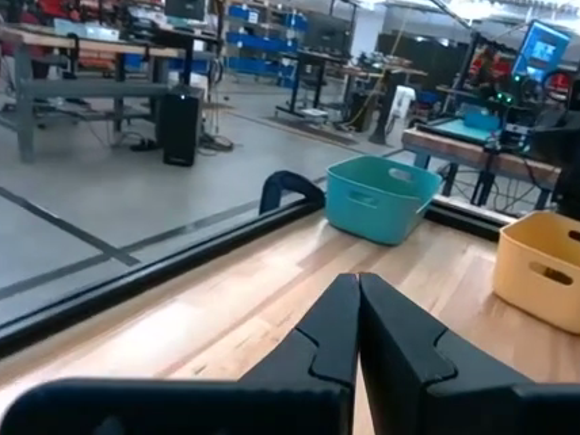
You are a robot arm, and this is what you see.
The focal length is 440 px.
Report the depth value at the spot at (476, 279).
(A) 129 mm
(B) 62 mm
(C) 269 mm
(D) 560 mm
D
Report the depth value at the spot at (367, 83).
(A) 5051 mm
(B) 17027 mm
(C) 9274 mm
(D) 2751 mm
A
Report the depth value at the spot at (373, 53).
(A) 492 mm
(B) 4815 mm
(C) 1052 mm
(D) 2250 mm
B
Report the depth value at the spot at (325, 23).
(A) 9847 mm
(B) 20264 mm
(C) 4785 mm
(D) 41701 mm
C
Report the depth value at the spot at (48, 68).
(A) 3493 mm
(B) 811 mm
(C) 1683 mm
A
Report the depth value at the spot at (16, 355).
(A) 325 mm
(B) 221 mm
A
